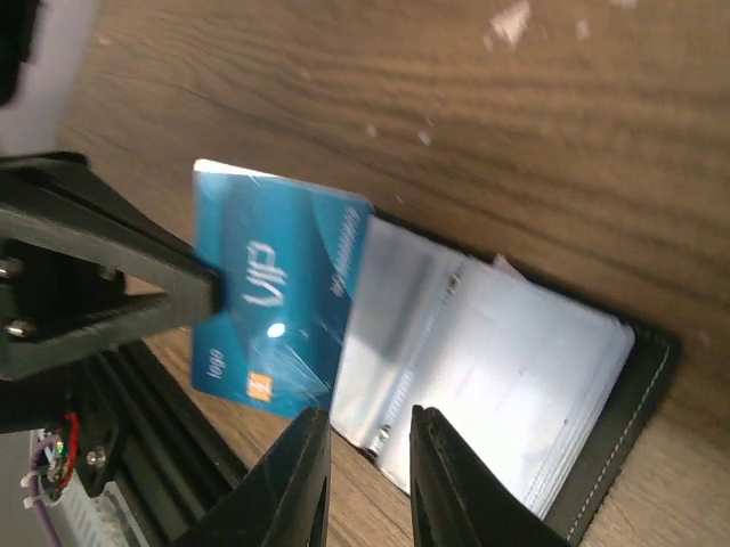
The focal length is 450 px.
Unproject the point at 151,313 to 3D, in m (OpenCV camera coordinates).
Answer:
(-0.069, 0.013, 0.144)

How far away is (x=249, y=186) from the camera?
5.17 inches

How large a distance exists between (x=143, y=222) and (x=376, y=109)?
130mm

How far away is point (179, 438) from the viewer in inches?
11.50

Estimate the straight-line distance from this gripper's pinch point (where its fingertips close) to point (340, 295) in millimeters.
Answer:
54

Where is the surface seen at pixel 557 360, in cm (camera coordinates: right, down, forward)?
(6.6, 3.0, 15.1)

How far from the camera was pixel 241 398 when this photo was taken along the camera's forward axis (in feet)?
0.527

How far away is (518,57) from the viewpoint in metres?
0.185

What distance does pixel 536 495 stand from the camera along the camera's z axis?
149 millimetres

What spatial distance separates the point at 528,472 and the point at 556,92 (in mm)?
142

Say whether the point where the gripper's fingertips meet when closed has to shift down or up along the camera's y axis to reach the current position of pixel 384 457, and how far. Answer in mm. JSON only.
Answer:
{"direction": "down", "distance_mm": 44}

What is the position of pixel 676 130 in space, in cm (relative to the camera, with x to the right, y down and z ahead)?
(10.6, -4.8, 14.8)

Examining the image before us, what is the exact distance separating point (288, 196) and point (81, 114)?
0.460m

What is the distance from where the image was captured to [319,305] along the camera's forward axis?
14.1 centimetres

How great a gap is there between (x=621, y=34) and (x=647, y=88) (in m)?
0.024

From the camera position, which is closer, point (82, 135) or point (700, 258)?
point (700, 258)

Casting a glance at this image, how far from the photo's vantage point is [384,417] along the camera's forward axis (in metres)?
0.192

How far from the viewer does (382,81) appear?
22.7 cm

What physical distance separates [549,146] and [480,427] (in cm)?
11.1

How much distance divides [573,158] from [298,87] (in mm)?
168

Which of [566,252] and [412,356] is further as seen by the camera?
[412,356]

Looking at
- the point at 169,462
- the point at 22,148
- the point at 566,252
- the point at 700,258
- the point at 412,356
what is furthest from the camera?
the point at 22,148

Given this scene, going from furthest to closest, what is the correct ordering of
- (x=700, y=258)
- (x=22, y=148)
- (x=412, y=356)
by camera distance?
(x=22, y=148) → (x=412, y=356) → (x=700, y=258)

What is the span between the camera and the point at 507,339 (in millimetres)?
163

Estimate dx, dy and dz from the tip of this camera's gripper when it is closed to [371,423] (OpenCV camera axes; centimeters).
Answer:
(0.2, 3.1, 10.0)

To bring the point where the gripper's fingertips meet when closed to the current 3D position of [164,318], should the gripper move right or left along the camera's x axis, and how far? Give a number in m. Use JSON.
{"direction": "left", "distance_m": 0.066}
